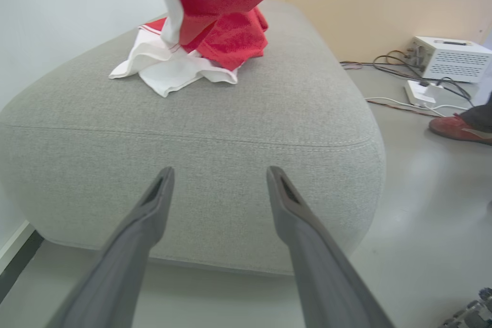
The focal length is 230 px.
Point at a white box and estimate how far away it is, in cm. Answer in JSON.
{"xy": [450, 57], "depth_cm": 102.0}
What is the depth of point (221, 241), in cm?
30.0
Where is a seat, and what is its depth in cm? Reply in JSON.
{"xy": [199, 143], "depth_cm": 26.1}
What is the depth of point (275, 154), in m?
0.252
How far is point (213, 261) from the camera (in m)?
0.328
